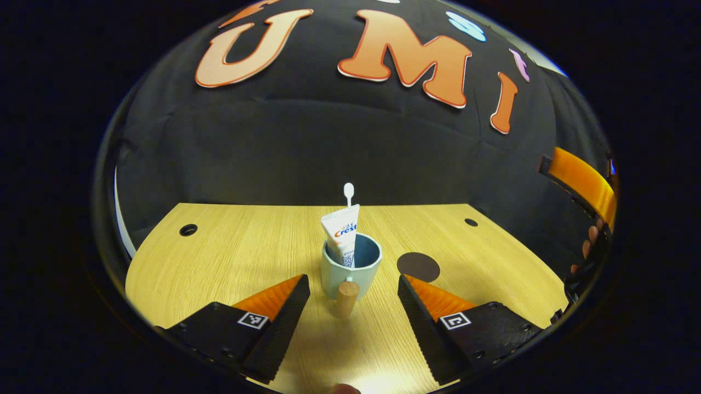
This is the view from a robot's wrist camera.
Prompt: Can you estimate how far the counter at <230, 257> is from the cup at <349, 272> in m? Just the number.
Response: 0.263

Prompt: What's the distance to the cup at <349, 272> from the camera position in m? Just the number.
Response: 0.193

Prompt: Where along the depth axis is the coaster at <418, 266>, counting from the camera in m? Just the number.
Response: 0.334

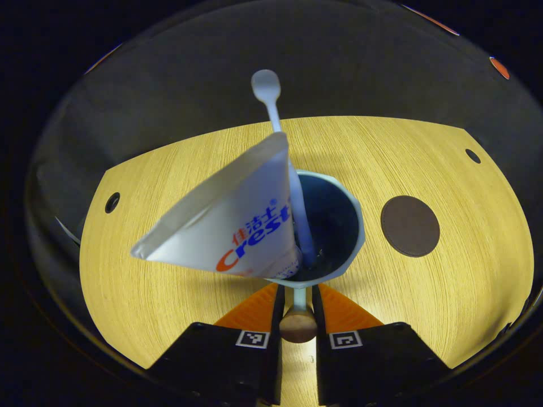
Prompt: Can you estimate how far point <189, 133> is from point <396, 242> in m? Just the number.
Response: 0.521

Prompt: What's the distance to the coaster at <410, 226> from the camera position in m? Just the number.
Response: 0.236

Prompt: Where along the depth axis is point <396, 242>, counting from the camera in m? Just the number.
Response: 0.228

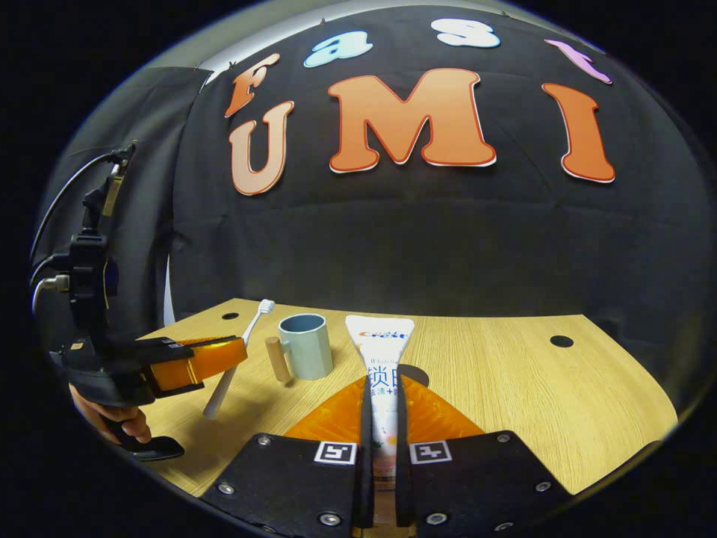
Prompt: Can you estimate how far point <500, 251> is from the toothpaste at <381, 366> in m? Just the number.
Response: 0.399

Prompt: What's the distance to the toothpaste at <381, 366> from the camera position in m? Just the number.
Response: 0.136

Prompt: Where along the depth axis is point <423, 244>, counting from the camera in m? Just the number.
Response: 0.473

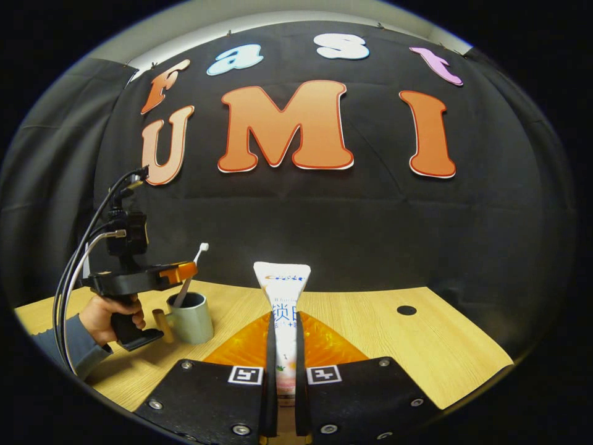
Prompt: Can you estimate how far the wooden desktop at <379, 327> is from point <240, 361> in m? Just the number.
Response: 0.360

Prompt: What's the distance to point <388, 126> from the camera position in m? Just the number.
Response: 0.392

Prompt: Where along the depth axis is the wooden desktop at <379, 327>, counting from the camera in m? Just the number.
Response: 0.324

